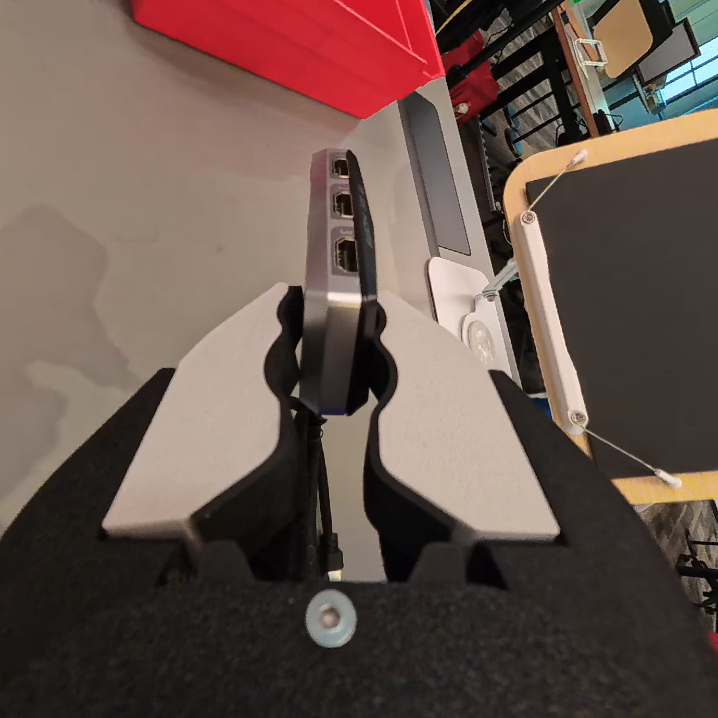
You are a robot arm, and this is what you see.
* **the grey switch at (330, 261) camera range (inches):** 4
* **the point at (314, 293) depth (inches):** 4
* **the point at (185, 58) depth (from camera) (inches):** 12
* **more remote of the point at (345, 529) and the point at (427, 31):** point at (427, 31)
* **closer: the point at (191, 273) or the point at (112, 306):** point at (112, 306)
* **est. distance the grey switch at (330, 261) to the point at (427, 31) (inches):** 18
* **the point at (385, 464) distance to camera (inches):** 3
